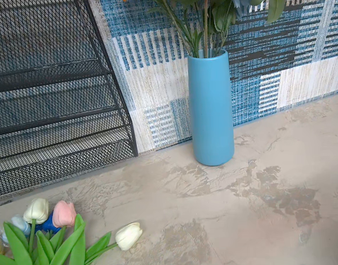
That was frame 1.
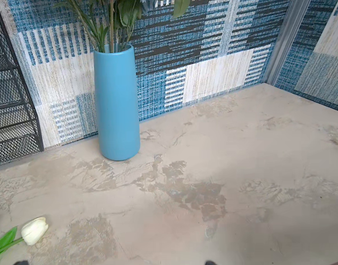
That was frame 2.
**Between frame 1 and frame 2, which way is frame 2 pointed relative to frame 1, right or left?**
right

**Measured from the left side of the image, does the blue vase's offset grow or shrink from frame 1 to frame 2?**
shrink

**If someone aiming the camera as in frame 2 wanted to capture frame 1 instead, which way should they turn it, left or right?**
left

